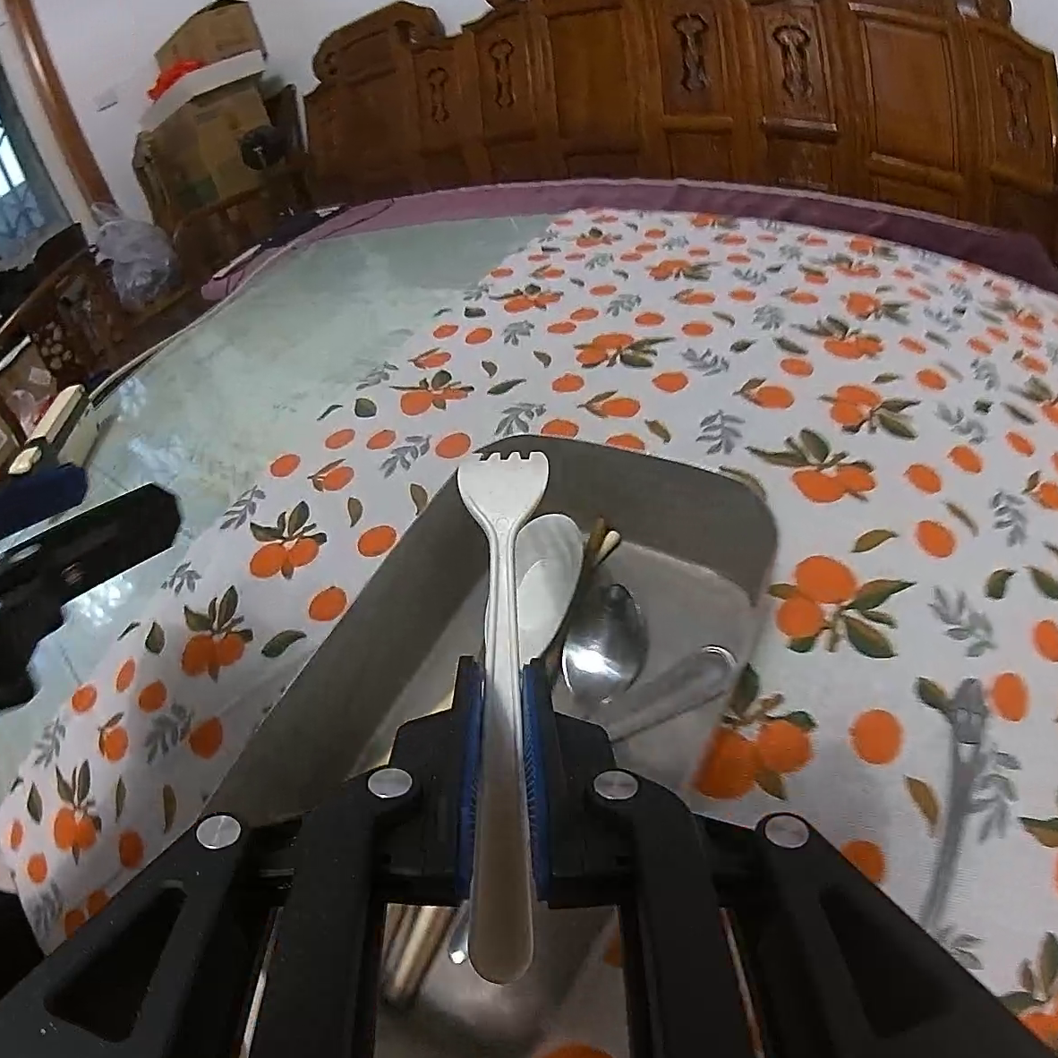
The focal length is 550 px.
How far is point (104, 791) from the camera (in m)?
0.21
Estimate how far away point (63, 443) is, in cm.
45.6
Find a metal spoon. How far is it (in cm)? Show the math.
Pixel: (605, 646)
Edges: (583, 602), (623, 690)
Size in pixels = sqrt((623 - 583)^2 + (690 - 602)^2) = 97 px
True size ≈ 3.5 cm
Depth = focal length * true size / size in pixels = 550 * 3.5 / 97 = 19.8 cm
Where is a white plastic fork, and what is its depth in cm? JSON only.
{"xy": [501, 492], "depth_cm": 15.2}
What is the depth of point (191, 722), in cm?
23.1
